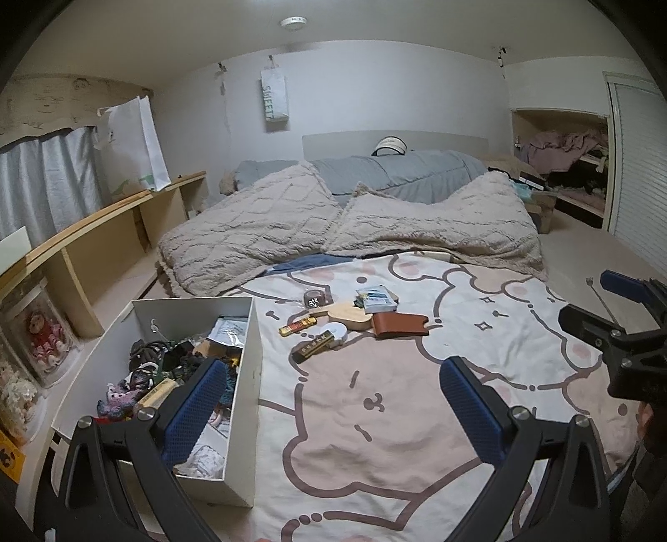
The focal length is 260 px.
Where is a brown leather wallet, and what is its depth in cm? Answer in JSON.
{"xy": [400, 324], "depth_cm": 45.9}
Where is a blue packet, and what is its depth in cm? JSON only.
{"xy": [376, 297], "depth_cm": 52.6}
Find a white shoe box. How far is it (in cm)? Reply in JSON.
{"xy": [243, 374], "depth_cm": 28.7}
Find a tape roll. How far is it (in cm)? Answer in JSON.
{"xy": [316, 296], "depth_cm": 56.0}
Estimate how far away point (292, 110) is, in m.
1.095
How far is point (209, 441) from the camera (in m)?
0.211
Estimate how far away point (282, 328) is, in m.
0.496
